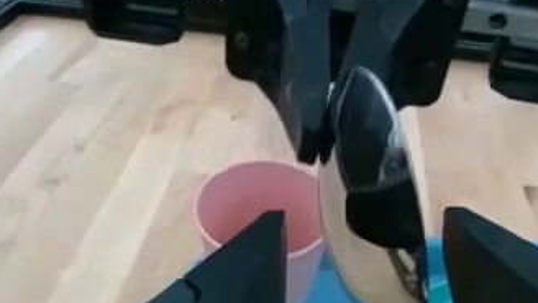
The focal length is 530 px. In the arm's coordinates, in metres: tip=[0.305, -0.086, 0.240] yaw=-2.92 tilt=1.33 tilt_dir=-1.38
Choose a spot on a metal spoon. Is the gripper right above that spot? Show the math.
Metal spoon: pixel (368, 166)
Spot straight below the gripper: (360, 226)
Error right in the picture ≈ -0.001 m
Error up in the picture ≈ -0.002 m
Picture right, in the arm's axes = (cos(yaw), sin(yaw)) = (cos(-2.92), sin(-2.92)) = (-0.976, -0.220)
Picture up, in the arm's axes = (-sin(yaw), cos(yaw)) = (0.220, -0.976)
Move = error right * picture right + error up * picture up = -0.001 * (-0.976, -0.220) + (-0.002) * (0.220, -0.976) = (0.001, 0.002) m
Target = tip + move = (0.305, -0.086) + (0.001, 0.002) = (0.306, -0.084) m
Length of the move = sqrt(0.001^2 + 0.002^2) = 0.002 m
Lined up (within 0.02 m)? 0.002 < 0.02, so yes
